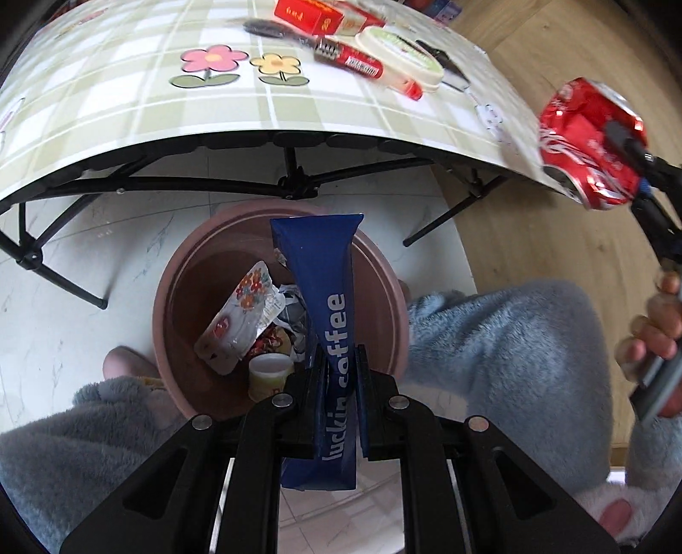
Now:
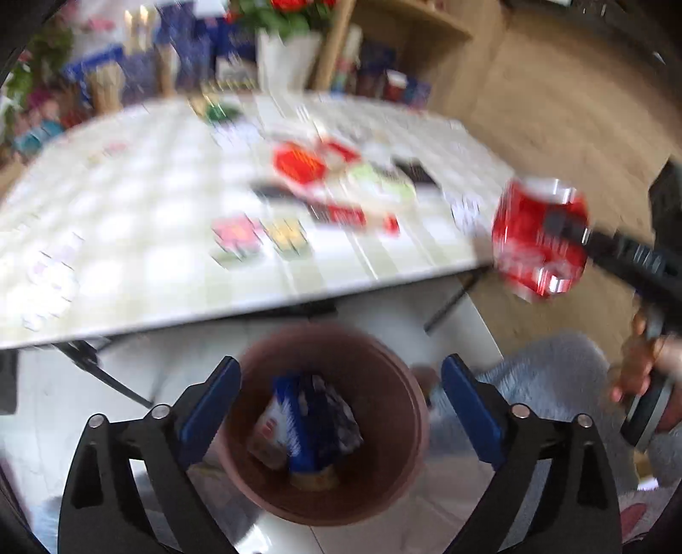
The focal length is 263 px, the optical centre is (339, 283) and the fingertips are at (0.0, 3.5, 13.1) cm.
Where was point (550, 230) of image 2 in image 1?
[610, 137]
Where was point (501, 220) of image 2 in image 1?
[554, 112]
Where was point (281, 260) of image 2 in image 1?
[263, 87]
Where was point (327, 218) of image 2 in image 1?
[336, 55]
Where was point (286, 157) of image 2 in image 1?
[294, 2]
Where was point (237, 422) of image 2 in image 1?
[185, 319]
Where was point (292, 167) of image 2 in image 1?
[299, 12]
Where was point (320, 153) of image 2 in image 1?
[336, 6]
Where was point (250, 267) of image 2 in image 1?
[216, 89]
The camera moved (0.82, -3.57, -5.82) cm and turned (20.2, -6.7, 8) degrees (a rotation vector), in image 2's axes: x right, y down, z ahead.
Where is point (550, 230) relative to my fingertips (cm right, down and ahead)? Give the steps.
Same point in image 1: (610, 137)
Lens distortion: too large to triangulate
Depth ≈ 14.9 cm
Right of the camera ≈ 16.1 cm
Down from the camera ≈ -4.0 cm
From the fingertips = (right, down, depth) − fingertips = (16.1, -4.0, 14.9) − (0.0, 3.5, 13.1) = (16.1, -7.5, 1.8) cm
If I closed now, would that point be between the fingertips? no
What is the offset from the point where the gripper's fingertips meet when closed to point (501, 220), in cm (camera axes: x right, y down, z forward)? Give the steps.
Same point in image 1: (554, 112)
Lens distortion: too large to triangulate
Depth ≈ 19.6 cm
Right of the camera ≈ 14.4 cm
Down from the camera ≈ -5.5 cm
From the fingertips = (right, down, depth) − fingertips = (14.4, -5.5, 19.6) − (0.0, 3.5, 13.1) = (14.4, -9.0, 6.5) cm
If I closed now, would that point be between the fingertips? no
